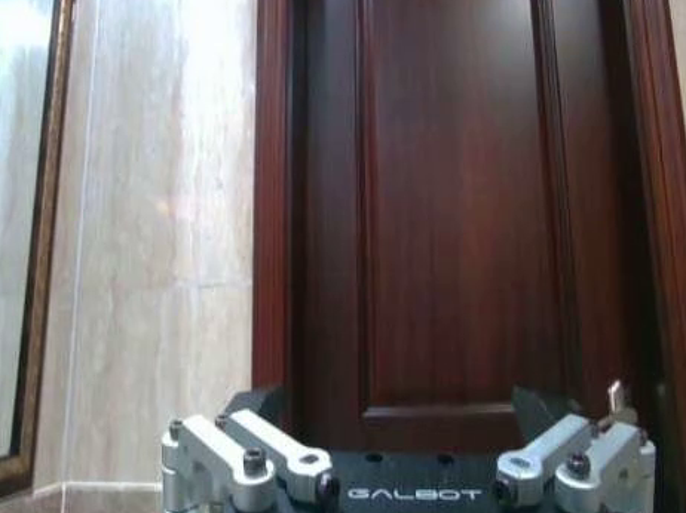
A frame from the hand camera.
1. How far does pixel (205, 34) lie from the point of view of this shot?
105.0 cm
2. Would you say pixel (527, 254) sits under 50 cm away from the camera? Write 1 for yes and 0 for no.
0
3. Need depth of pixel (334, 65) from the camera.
110.5 cm
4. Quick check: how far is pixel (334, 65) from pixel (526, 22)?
43.3 cm
